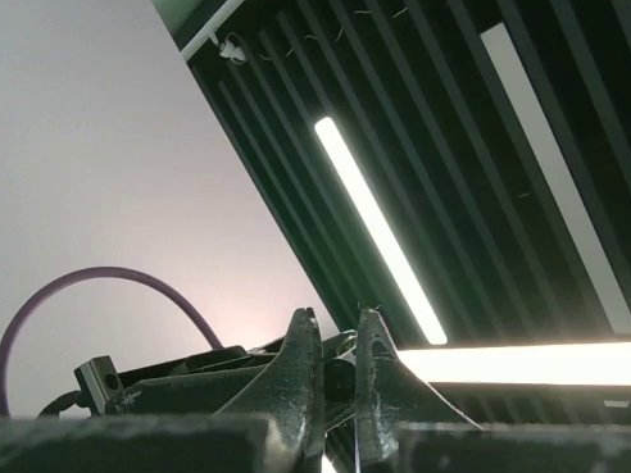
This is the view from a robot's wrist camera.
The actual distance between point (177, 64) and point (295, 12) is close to 1.7 m.
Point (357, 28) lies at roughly 2.3 m from the camera.
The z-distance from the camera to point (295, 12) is 2.5 m.
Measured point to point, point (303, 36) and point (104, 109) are 1.8 m apart.
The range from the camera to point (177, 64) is 1.0 m.
